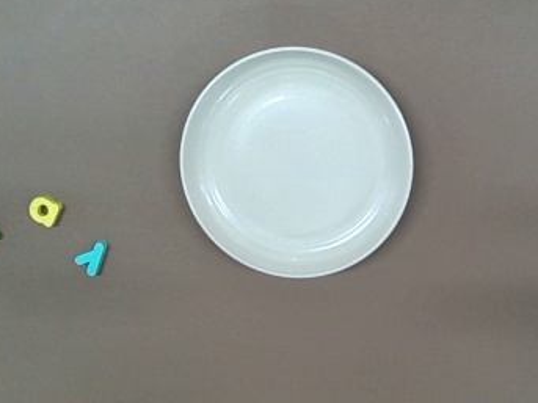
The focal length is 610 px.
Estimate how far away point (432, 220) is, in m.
0.550
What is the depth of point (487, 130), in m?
0.529
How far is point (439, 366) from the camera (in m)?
0.583
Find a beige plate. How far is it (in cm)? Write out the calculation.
Pixel: (298, 162)
Edges: (179, 163), (413, 163)
Apparent size = 413 - 179 = 234 px
True size ~ 20.0 cm
Depth = focal length * true size / apparent size = 610 * 20.0 / 234 = 52.1 cm
